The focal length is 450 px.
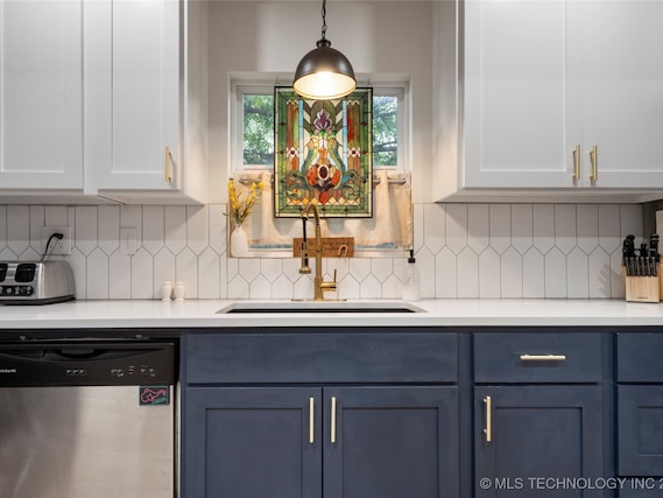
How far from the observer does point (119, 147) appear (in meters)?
1.70

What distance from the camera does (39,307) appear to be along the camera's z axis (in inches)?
68.7

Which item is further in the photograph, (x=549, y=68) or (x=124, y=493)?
(x=549, y=68)

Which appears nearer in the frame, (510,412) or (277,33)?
(510,412)

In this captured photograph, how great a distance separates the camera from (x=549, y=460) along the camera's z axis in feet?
4.86

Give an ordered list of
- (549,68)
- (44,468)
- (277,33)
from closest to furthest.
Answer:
(44,468), (549,68), (277,33)

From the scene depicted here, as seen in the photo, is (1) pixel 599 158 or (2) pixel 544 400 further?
(1) pixel 599 158

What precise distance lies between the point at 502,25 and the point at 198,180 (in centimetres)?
138

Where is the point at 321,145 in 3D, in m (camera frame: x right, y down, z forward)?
(-0.05, -0.51, 2.18)

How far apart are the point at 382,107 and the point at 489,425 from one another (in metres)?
1.50

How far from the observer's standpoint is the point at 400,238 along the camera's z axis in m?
2.18

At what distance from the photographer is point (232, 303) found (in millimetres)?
1923

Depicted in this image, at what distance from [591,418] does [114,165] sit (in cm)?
191

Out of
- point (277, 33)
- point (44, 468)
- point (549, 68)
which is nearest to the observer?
point (44, 468)

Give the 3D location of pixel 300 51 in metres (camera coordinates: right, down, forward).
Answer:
(-0.15, -0.92, 2.10)

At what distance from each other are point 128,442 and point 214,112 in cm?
144

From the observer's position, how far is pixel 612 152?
70.5 inches

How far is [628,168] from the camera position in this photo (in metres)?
1.79

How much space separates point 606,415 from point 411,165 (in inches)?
50.3

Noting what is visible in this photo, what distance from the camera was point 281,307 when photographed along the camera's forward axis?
2.02m

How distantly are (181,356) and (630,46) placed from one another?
2.04 metres

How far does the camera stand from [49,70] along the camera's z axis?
1.68 m

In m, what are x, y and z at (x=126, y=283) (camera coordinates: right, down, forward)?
(-0.95, 0.16, 2.05)
